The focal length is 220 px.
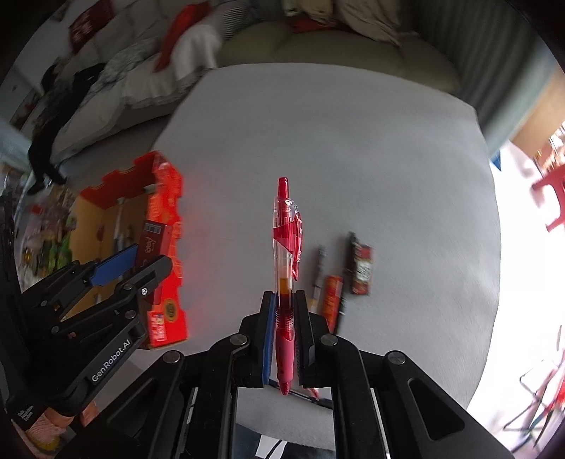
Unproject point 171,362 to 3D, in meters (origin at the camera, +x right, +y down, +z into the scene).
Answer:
(-0.039, 0.041, 0.059)

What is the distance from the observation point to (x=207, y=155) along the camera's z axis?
373 millimetres

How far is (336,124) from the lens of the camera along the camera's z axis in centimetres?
35.5

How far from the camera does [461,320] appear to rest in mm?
241

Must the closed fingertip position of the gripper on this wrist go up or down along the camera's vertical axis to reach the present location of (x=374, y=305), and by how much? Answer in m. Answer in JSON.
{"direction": "down", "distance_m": 0.051}

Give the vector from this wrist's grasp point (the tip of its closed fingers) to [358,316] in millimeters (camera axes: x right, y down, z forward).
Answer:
(99, 65, 141)

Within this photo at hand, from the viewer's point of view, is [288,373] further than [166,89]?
No

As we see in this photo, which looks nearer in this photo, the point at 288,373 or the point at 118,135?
the point at 288,373

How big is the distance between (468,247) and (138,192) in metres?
0.62

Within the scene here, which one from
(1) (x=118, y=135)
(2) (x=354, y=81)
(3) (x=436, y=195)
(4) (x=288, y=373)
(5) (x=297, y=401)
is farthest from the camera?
(1) (x=118, y=135)

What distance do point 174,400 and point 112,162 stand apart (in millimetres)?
1807

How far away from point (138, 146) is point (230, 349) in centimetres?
160.6

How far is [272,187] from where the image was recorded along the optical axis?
336 mm

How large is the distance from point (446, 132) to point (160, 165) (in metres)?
0.55

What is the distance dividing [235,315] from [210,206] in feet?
0.58

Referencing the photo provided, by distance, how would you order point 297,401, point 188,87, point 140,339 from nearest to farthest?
point 140,339 → point 297,401 → point 188,87

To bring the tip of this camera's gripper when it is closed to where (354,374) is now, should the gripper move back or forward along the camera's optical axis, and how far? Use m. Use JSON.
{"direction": "back", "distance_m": 0.074}

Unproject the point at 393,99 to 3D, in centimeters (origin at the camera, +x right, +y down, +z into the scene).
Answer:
(23.8, -31.0, 35.9)

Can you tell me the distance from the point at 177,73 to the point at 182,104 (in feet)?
1.63

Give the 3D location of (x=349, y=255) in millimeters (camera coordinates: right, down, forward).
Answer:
(89, 19, 289)

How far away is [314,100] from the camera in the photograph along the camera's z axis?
37.8cm

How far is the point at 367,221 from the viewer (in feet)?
0.99

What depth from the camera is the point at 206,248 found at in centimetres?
32.4

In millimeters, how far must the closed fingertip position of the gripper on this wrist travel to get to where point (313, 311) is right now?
165

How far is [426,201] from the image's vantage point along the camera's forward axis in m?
0.30

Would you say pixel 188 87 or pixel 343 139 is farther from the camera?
pixel 188 87

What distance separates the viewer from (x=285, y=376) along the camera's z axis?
120 millimetres
